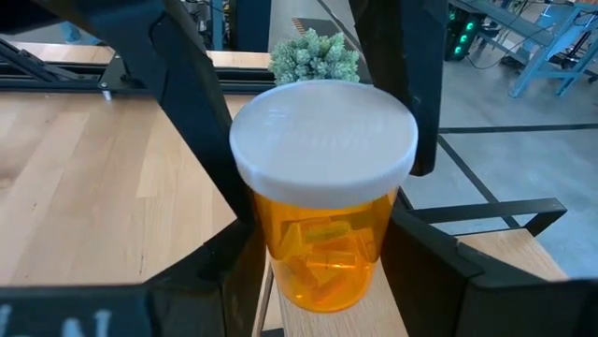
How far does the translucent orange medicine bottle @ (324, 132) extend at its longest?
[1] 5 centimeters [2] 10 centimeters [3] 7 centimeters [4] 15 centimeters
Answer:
3
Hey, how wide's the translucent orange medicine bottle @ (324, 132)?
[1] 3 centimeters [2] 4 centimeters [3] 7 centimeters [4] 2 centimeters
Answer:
2
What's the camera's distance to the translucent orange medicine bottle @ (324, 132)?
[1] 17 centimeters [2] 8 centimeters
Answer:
2
